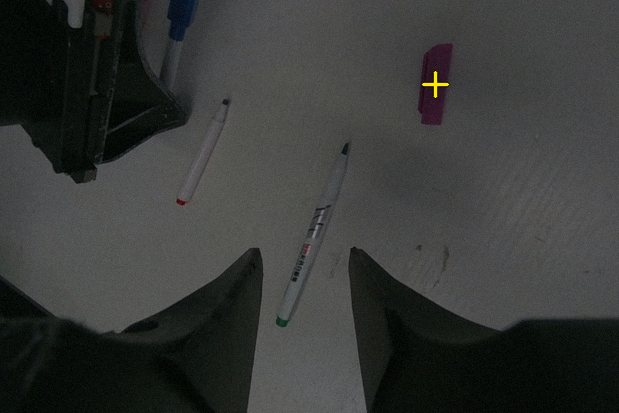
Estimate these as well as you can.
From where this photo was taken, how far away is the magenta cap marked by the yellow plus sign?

Approx. 7.8 inches.

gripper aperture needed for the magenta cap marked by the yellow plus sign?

Approx. 0.6 inches.

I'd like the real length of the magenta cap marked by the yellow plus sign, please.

Approx. 1.6 inches.

